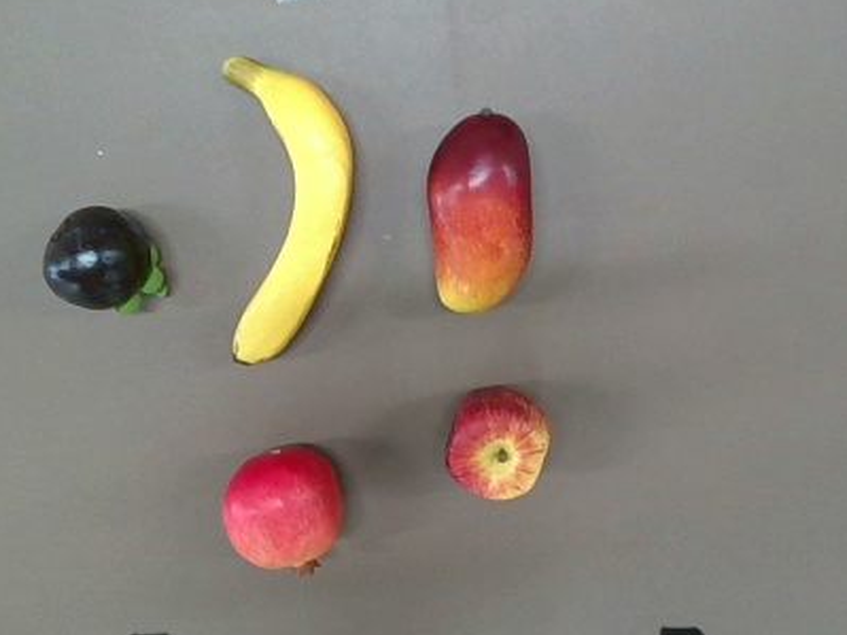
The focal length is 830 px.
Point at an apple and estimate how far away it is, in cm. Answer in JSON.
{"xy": [499, 440], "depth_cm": 51.7}
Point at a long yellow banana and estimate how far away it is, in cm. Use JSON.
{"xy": [298, 213], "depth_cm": 50.0}
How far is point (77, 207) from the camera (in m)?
0.524
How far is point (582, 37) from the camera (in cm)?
50.8
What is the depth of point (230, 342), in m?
0.553
